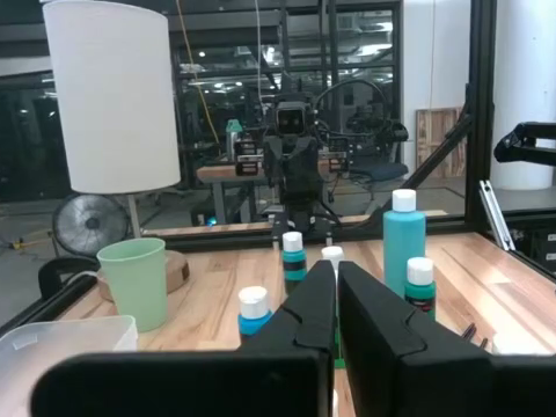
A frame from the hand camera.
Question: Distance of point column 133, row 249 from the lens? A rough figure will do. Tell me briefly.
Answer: That's 0.53 m.

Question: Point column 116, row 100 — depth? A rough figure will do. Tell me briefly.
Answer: I'd estimate 0.53 m.

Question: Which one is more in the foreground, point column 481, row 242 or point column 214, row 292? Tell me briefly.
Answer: point column 214, row 292

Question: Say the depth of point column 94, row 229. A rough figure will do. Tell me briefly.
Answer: That's 3.16 m.

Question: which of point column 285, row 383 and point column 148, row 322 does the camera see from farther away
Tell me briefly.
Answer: point column 148, row 322

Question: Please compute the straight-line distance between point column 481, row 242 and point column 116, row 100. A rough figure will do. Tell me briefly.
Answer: About 0.67 m, straight-line.

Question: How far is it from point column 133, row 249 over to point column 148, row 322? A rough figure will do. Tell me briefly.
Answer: 0.10 m

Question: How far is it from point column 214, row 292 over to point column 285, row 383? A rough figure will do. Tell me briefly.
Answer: Looks like 0.58 m.

